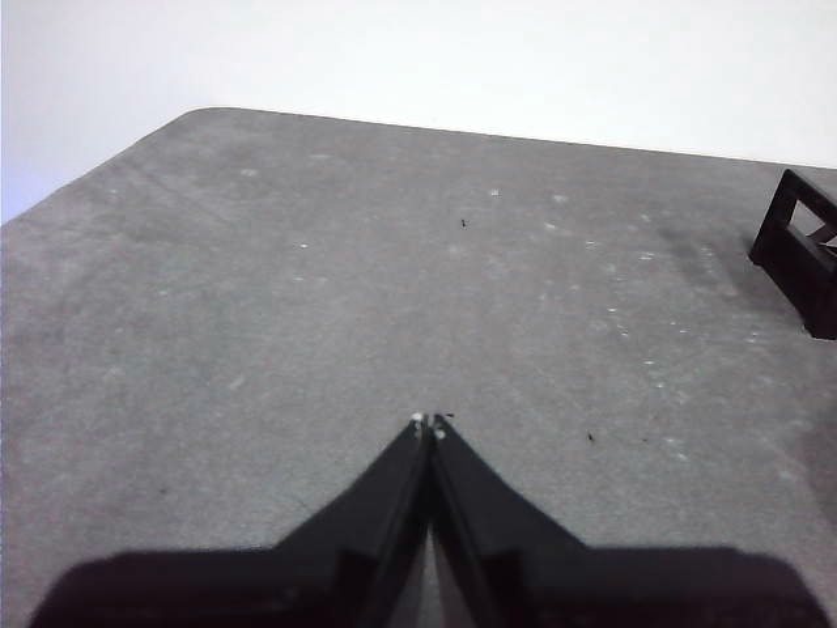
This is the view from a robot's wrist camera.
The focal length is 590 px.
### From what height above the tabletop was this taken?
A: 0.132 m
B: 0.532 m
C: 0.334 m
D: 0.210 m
D

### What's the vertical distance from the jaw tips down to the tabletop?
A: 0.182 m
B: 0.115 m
B

